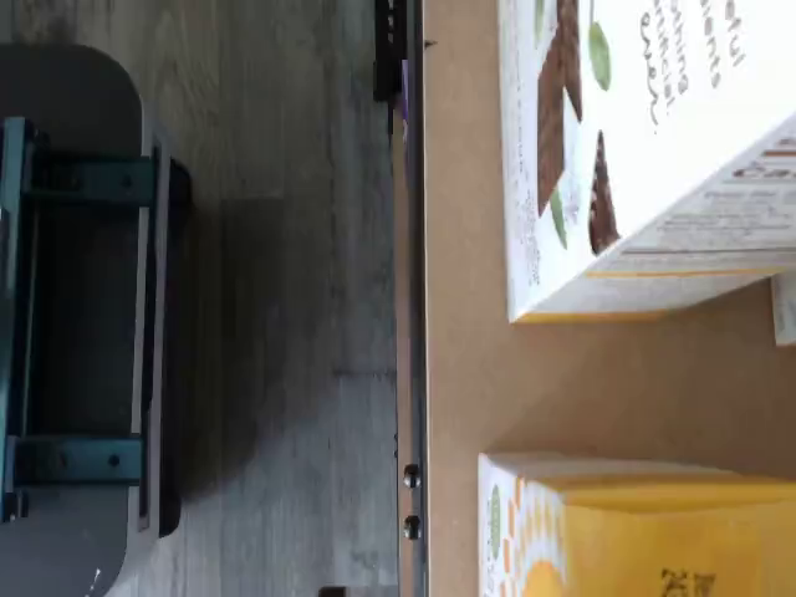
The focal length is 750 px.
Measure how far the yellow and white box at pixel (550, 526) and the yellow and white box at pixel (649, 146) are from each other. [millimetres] 69
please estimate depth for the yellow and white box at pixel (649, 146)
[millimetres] 119
